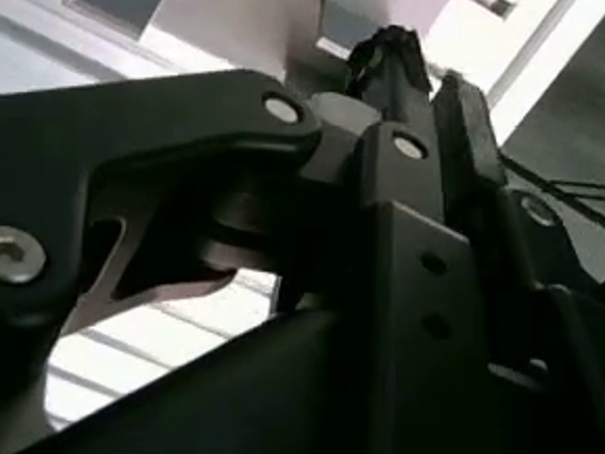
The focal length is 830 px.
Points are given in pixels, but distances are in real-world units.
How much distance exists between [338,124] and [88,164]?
50 mm

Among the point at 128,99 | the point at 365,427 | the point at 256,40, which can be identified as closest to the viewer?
the point at 365,427

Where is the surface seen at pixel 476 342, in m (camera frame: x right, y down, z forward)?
(0.018, 0.012, 0.088)

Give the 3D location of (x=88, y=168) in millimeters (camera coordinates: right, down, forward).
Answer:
(-23, -6, 89)

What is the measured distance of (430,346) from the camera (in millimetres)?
83

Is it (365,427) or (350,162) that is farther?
(350,162)

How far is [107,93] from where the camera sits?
10.2cm

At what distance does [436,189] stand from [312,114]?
0.020 m

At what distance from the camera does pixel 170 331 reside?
1.589 feet

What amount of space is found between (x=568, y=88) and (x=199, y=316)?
98.7 centimetres

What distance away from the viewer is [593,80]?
128.3 centimetres

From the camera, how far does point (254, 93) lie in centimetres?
11.5

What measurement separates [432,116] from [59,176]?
80 mm

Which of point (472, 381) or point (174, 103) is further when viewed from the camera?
point (174, 103)

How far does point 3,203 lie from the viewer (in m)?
0.080

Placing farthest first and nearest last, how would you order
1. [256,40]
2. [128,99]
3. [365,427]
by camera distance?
[256,40], [128,99], [365,427]

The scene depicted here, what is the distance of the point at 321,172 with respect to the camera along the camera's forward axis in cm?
11.4

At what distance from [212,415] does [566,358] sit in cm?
4.2

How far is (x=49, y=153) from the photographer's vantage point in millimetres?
89

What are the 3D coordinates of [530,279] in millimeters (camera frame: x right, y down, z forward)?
(30, 7, 110)

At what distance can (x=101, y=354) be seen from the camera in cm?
49.8

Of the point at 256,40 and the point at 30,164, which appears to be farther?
the point at 256,40
